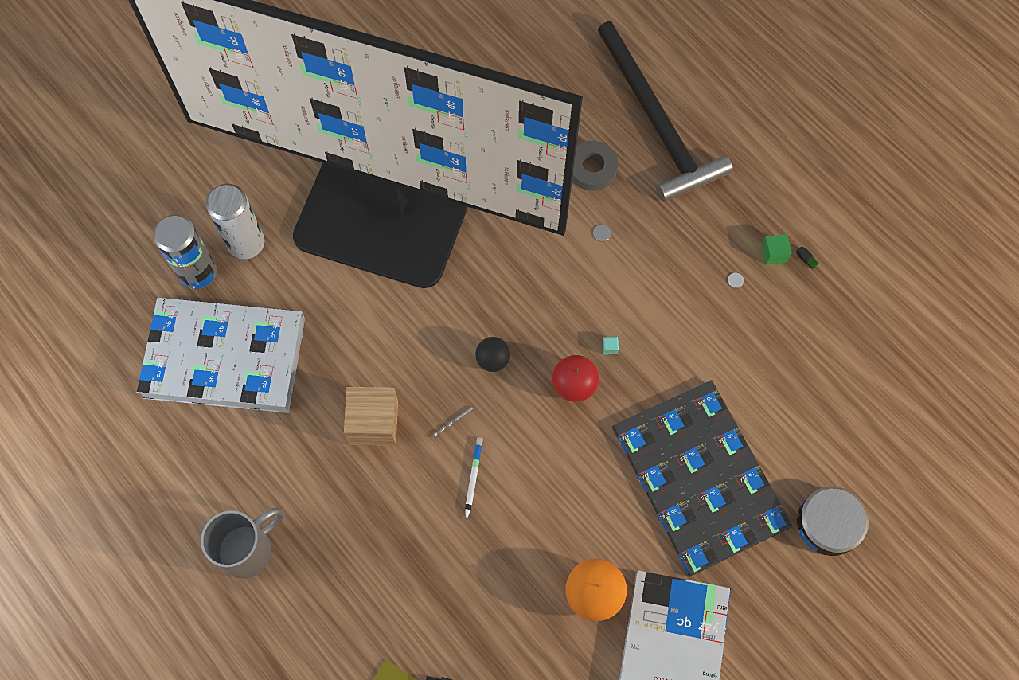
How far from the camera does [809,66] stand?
175.6 cm

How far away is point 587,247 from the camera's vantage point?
165.2 centimetres

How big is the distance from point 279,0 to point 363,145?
0.459 meters

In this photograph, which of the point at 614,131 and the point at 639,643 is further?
the point at 614,131

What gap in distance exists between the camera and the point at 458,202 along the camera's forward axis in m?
1.526

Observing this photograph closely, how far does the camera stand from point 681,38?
5.808 ft

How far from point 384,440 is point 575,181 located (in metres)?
0.466

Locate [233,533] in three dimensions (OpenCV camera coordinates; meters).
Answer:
(-0.355, 0.248, 1.506)

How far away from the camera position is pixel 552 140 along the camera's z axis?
1299mm

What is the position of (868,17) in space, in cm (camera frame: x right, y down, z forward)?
(54.8, -49.2, 178.6)

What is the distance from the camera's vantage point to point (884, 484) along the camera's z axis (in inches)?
60.61

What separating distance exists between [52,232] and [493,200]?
0.647m

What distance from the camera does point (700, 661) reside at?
1442 mm

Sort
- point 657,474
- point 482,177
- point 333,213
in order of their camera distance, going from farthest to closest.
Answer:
point 333,213, point 657,474, point 482,177

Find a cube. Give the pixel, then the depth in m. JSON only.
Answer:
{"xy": [610, 345], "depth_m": 1.581}

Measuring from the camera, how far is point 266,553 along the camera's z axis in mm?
1474

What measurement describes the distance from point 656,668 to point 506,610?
0.651ft

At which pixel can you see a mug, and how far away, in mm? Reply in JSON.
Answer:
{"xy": [239, 541], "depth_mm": 1503}

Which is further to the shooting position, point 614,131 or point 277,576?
point 614,131
